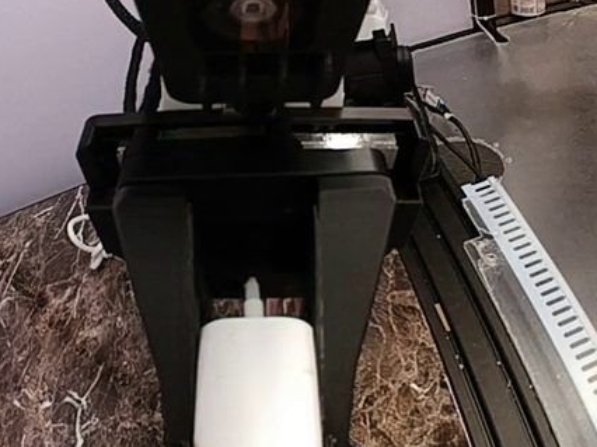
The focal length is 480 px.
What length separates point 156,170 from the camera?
11.6 centimetres

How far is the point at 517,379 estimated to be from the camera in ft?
1.081

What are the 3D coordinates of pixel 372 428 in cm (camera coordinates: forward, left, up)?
(33.8, -5.8, -15.3)

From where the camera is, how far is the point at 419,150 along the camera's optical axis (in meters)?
0.137

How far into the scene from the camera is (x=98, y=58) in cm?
66.1

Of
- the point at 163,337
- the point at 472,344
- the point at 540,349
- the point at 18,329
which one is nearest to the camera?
the point at 163,337

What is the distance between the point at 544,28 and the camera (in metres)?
0.670

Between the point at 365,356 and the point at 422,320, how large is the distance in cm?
5.7

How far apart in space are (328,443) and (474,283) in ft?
1.126

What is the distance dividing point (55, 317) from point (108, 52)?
15.82 inches

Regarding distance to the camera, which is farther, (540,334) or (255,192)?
(540,334)

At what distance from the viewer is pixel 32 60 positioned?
2.100ft

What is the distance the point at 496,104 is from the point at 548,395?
14.97 inches

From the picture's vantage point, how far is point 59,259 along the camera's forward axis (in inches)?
23.12

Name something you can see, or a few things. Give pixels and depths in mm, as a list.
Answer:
- white block [258, 422]: 86 mm

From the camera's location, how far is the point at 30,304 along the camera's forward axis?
1.764ft

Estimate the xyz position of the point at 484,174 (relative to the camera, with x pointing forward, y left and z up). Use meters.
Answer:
(0.489, -0.200, 0.051)

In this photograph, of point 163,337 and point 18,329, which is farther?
point 18,329
